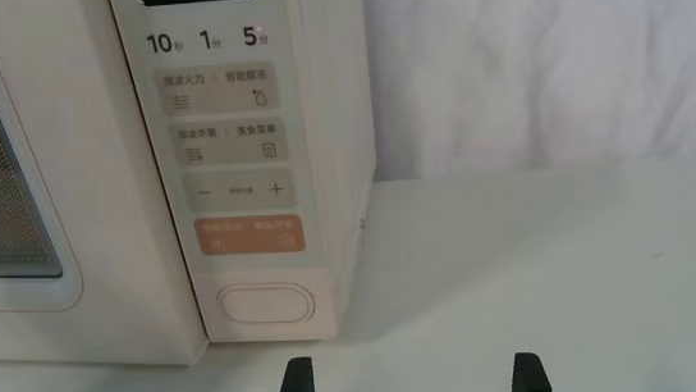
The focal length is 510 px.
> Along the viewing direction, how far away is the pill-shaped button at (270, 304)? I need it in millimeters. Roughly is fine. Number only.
290
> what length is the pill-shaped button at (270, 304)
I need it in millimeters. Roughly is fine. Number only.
54
